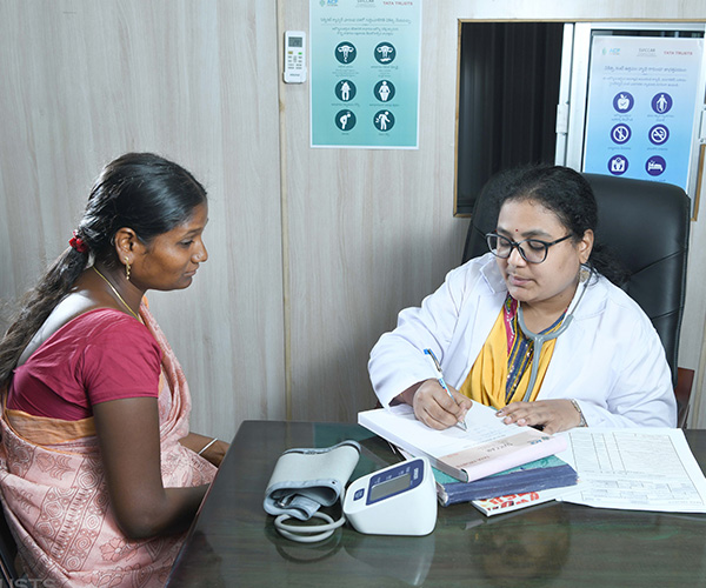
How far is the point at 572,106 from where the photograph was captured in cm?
239

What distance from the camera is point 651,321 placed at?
1.80m

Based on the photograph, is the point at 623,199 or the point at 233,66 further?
the point at 233,66

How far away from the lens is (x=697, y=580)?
0.87 metres

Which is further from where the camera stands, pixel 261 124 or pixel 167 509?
pixel 261 124

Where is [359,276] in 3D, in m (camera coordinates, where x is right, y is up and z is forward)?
(0.02, 0.07, 2.55)

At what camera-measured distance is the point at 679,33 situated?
2320 millimetres

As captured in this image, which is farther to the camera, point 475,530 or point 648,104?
point 648,104

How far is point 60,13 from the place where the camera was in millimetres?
2359

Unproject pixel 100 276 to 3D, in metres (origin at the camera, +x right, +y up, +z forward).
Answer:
(-0.50, 0.03, 1.32)

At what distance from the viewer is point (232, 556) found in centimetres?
92

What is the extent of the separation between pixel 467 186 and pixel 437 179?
0.43ft

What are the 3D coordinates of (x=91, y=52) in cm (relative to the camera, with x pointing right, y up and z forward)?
(-94, 86, 238)

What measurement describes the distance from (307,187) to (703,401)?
173cm

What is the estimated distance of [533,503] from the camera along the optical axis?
3.44ft

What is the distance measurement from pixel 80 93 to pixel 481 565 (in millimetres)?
2202

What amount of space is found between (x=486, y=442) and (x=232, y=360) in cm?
162

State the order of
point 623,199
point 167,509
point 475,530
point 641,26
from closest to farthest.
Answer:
point 475,530 → point 167,509 → point 623,199 → point 641,26

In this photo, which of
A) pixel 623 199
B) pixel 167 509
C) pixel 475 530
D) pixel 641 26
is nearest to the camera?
pixel 475 530

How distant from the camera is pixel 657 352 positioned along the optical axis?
158cm

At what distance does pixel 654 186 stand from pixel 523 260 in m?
0.57

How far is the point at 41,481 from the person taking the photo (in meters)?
1.20

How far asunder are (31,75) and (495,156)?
1719 mm
